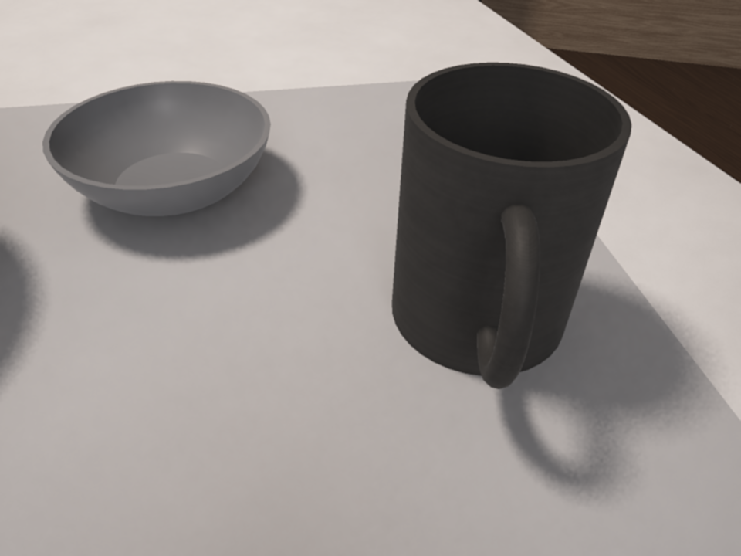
### Depth of the mug seen at 494,194 from the viewer?
197 mm

### Going by depth from the camera, is the point at 514,149 the nearer one relative to the bowl seen at 158,146? Yes or no?
yes

### What's the camera depth reading for the point at 513,22?
2424 mm

### Relative to the point at 305,497, how far back does the point at 631,201 sit?
137 mm

### In this photo, does the point at 414,186 lie less than 470 mm from the point the shot was taken from? Yes or no?
yes

### Can you tell how far the point at 461,76 is from the camera?
241 mm

